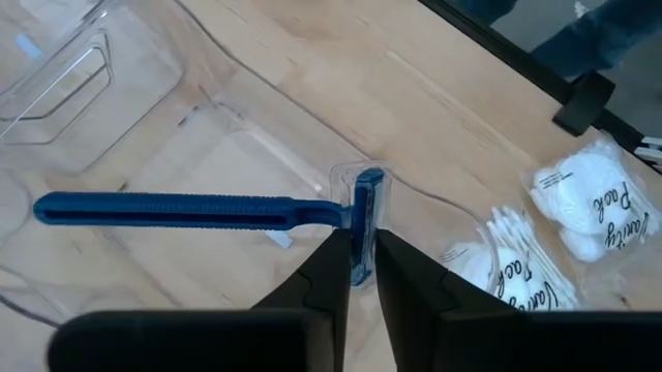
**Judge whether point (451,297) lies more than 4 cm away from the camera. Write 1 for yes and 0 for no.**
1

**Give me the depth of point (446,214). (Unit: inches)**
I'd say 10.7 in.

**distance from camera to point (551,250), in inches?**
Approximately 10.0 in.

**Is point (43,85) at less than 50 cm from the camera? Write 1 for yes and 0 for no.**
1

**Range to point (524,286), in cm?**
Estimated at 23.2 cm.

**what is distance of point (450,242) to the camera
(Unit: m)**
Approximately 0.265 m.

